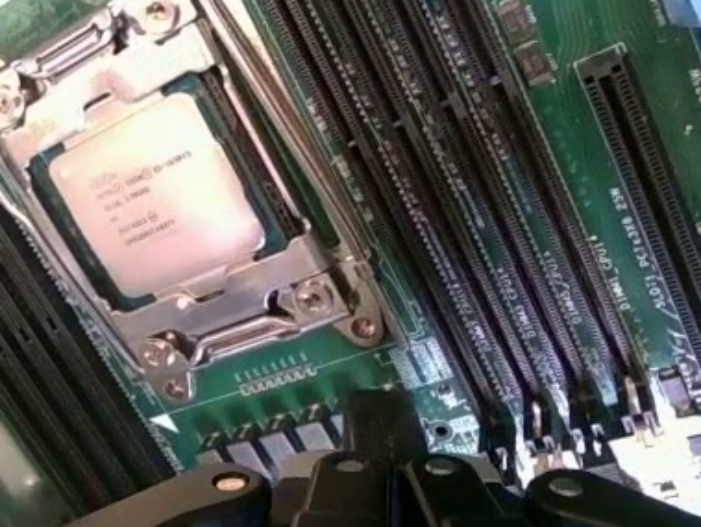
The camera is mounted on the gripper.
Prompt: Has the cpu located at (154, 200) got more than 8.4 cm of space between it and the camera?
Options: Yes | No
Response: Yes

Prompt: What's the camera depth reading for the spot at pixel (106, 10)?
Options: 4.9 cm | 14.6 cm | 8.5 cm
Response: 14.6 cm

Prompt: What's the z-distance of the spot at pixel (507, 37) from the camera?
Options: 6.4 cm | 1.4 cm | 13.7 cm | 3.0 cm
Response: 13.7 cm

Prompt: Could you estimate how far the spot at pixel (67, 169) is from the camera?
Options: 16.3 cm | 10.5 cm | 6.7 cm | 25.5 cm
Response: 16.3 cm

